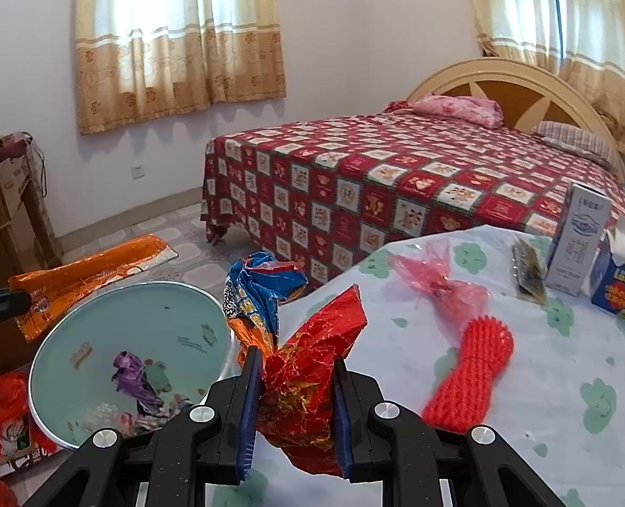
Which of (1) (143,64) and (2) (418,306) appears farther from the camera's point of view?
(1) (143,64)

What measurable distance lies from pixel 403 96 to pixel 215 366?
2883 mm

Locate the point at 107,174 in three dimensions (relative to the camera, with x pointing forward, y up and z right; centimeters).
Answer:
(171.6, 52.7, -129.6)

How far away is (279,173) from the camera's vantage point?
1021 mm

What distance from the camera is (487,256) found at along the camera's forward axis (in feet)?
1.18

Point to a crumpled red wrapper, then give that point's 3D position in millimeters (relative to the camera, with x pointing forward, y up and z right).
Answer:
(309, 374), at (94, -37, -1)

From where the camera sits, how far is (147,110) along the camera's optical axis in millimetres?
1681

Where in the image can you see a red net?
(471, 379)

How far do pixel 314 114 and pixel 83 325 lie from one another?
2698 mm

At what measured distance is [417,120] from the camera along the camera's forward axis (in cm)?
180.3

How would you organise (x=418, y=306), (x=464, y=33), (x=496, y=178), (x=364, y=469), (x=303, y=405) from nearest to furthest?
(x=364, y=469), (x=303, y=405), (x=418, y=306), (x=496, y=178), (x=464, y=33)

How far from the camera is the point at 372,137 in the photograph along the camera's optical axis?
116.8cm

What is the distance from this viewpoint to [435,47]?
7.098ft

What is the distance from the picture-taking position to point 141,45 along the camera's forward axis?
146.8 centimetres

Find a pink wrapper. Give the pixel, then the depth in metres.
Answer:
(440, 280), 0.292 metres

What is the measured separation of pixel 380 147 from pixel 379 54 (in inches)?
90.15

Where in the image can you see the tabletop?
[554,452]

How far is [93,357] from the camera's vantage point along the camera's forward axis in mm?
311

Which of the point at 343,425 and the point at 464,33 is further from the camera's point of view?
the point at 464,33

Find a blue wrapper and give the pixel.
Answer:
(262, 285)

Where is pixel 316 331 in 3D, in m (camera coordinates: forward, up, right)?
(0.105, -0.026, 0.002)

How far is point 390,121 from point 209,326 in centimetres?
165.7
